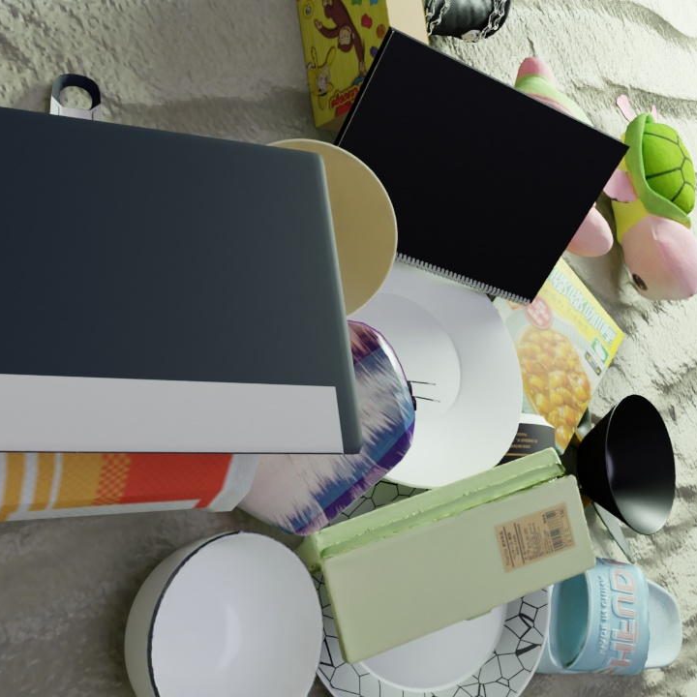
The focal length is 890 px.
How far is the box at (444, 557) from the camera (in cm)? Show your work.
Endpoints: (328, 602), (583, 506)
Actual span ~ 18.1 cm
Span in the image = sqrt((583 - 328)**2 + (602 - 506)**2) = 272 px
Depth = focal length * actual span / span in the image = 890 * 18.1 / 272 = 59.2 cm
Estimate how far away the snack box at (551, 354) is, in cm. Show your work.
Endpoints: (496, 299), (586, 411)
Actual span ~ 12.7 cm
Span in the image = sqrt((586 - 496)**2 + (411 - 299)**2) = 144 px
Depth = focal length * actual span / span in the image = 890 * 12.7 / 144 = 78.5 cm
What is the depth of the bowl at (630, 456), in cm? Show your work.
Endpoints: (640, 395), (641, 534)
Actual span ~ 12.5 cm
Span in the image = sqrt((641 - 640)**2 + (534 - 395)**2) = 139 px
Depth = focal length * actual span / span in the image = 890 * 12.5 / 139 = 80.0 cm
